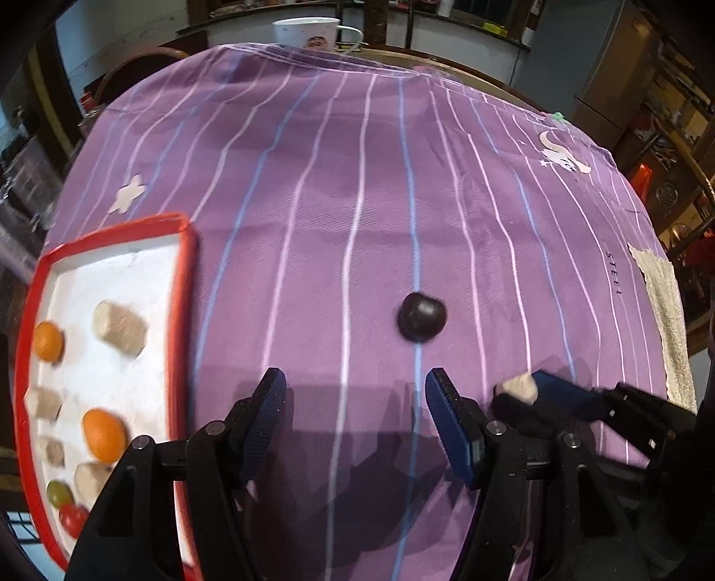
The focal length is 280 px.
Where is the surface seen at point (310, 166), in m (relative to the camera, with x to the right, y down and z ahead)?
(-0.038, -0.115, 0.212)

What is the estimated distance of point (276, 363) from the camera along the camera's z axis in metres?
0.148

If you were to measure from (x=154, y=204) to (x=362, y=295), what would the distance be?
0.686ft

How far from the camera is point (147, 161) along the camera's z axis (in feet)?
0.670

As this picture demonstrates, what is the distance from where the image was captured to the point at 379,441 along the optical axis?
135mm

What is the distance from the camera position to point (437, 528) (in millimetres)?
113

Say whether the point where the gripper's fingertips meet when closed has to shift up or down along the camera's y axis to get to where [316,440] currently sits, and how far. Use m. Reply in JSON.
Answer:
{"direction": "down", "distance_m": 0.040}

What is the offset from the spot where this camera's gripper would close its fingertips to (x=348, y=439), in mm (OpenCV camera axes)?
(-4, 40, 4)

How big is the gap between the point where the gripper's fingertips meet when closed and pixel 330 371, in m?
0.024

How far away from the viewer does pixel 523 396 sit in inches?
5.18

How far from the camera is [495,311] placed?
173mm

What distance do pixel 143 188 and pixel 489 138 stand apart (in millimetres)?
410

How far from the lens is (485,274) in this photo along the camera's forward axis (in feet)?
0.605

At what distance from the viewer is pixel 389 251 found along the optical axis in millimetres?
184

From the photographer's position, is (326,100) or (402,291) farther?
(326,100)

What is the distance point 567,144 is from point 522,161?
0.648 feet

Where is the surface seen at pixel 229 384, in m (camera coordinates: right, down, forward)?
(-0.072, 0.047, 0.139)

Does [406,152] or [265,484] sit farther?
[406,152]

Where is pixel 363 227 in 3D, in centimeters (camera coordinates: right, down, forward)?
(0.5, -5.2, 19.0)

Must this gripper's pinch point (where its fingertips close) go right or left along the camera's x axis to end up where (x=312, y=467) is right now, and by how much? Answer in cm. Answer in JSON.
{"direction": "left", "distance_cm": 2.3}

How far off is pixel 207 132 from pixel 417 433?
323 mm

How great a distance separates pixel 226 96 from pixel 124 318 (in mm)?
307

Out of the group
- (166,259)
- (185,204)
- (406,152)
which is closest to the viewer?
(166,259)

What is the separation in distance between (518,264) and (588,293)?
0.090m

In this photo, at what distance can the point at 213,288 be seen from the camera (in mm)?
161

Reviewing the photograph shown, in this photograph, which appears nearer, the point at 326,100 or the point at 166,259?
the point at 166,259

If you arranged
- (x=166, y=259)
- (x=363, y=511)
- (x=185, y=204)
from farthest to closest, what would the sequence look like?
1. (x=185, y=204)
2. (x=166, y=259)
3. (x=363, y=511)
